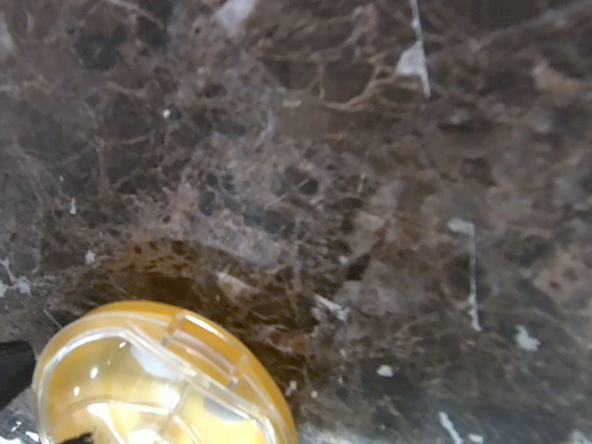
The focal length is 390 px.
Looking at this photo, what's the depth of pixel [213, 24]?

Around 8 cm

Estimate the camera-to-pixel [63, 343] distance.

Around 9 cm

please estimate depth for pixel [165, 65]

Around 9 cm

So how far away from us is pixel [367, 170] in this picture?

Around 9 cm

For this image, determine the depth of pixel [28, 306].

Around 11 cm

